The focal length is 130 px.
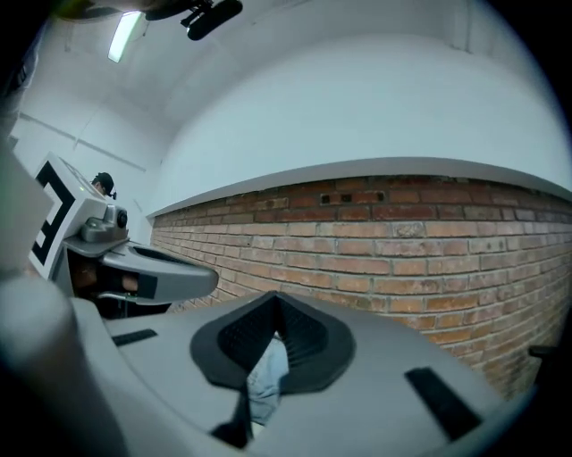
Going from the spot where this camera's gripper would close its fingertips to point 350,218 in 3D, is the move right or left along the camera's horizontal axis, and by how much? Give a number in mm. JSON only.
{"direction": "right", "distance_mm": 243}

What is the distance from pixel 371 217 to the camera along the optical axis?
390 mm

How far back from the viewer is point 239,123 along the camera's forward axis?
65.4 centimetres

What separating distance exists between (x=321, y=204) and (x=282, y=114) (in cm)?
44.3

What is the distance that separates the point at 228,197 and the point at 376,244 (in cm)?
74.4

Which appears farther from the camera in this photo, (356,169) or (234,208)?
(234,208)

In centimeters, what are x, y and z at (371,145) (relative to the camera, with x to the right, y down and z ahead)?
(25.5, -23.1, 30.2)

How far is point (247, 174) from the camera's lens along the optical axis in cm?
50.1

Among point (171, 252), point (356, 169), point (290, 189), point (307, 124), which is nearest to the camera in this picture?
point (356, 169)

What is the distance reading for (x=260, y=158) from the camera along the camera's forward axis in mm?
487

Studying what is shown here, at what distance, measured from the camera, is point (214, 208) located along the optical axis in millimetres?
788

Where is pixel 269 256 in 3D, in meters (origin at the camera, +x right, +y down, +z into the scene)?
(-0.043, 0.115, 0.536)

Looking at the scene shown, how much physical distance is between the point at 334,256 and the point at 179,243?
112.8 centimetres

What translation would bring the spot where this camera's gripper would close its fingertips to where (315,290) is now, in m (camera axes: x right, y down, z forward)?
(0.127, 0.157, 0.316)

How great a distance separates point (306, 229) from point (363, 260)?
22.0 centimetres

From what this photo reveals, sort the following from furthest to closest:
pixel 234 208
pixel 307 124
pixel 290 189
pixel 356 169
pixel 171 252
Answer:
1. pixel 171 252
2. pixel 234 208
3. pixel 290 189
4. pixel 307 124
5. pixel 356 169

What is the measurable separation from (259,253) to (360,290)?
40.0 cm

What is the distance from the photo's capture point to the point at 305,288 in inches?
17.34

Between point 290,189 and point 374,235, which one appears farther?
point 290,189

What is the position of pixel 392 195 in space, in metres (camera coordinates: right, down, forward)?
(0.373, -0.107, 0.366)

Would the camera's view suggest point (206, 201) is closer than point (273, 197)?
No

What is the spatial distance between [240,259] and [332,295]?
41.3 cm

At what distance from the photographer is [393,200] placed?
363 millimetres

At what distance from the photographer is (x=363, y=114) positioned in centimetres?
32.8

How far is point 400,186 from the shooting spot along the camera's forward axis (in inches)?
14.03

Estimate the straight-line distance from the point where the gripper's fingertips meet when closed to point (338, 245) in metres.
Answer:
0.374

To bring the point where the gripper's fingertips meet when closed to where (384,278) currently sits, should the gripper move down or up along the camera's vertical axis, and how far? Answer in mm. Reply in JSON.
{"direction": "down", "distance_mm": 97}
